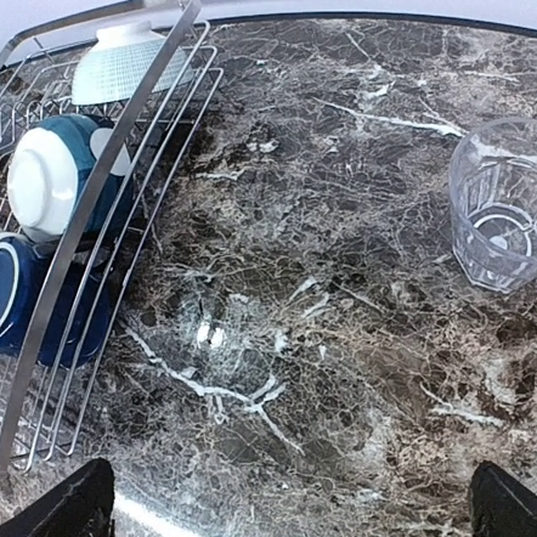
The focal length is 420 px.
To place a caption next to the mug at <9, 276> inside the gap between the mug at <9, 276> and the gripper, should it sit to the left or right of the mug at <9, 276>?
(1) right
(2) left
1
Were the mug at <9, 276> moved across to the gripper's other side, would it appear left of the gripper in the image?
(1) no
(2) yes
1
